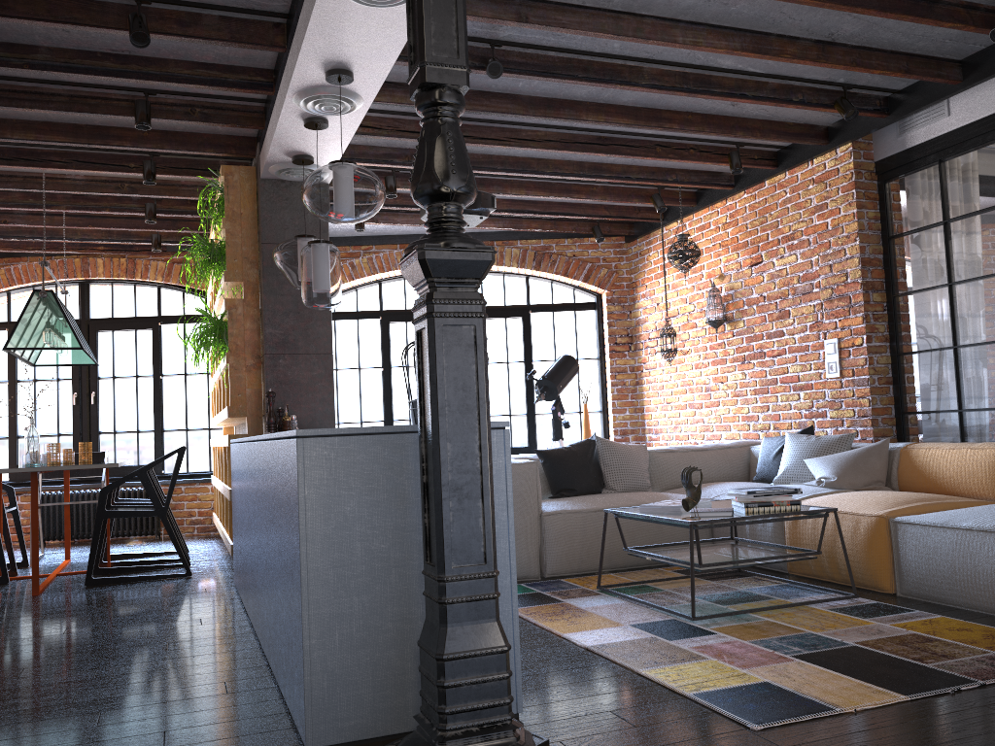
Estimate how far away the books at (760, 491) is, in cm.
387.7
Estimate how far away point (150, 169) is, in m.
5.539
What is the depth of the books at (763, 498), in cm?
389.6
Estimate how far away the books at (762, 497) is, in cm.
387.6
